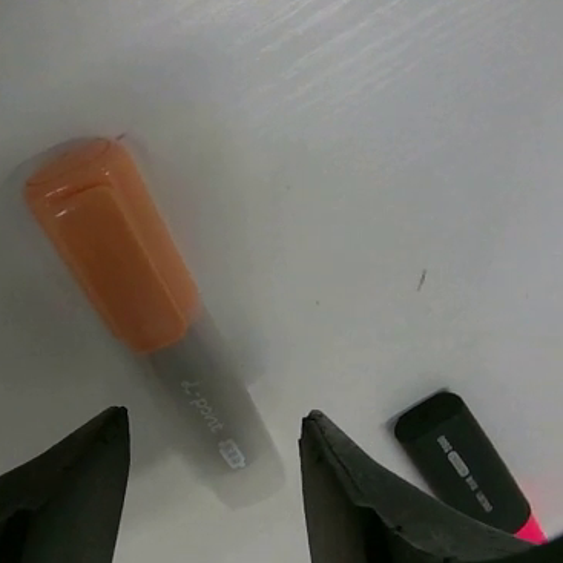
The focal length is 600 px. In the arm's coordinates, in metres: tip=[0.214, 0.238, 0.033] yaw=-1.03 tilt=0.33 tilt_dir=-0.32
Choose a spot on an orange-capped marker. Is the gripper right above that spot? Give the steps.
Orange-capped marker: pixel (115, 241)
Spot straight below the gripper: (204, 397)
Gap right in the picture ~ -0.017 m
Gap up in the picture ~ 0.048 m
Picture right, in the arm's axes = (cos(yaw), sin(yaw)) = (cos(-1.03), sin(-1.03)) = (0.515, -0.857)
Picture up, in the arm's axes = (-sin(yaw), cos(yaw)) = (0.857, 0.515)
Move = gap right * picture right + gap up * picture up = -0.017 * (0.515, -0.857) + 0.048 * (0.857, 0.515) = (0.032, 0.039) m
New position = tip + move = (0.214, 0.238) + (0.032, 0.039) = (0.246, 0.277) m
Length of the move = sqrt(0.032**2 + 0.039**2) = 0.050 m
Lined up (within 0.02 m)? 0.050 >= 0.02, so no
